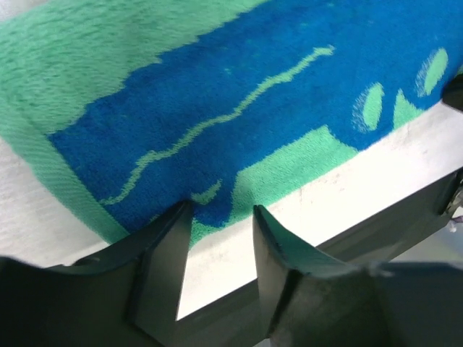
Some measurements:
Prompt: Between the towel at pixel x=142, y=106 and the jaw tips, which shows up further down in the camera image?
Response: The jaw tips.

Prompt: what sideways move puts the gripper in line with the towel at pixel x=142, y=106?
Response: 1.1 inches left.

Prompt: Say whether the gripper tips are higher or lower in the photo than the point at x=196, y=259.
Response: Higher.

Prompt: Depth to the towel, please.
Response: 4.1 inches.

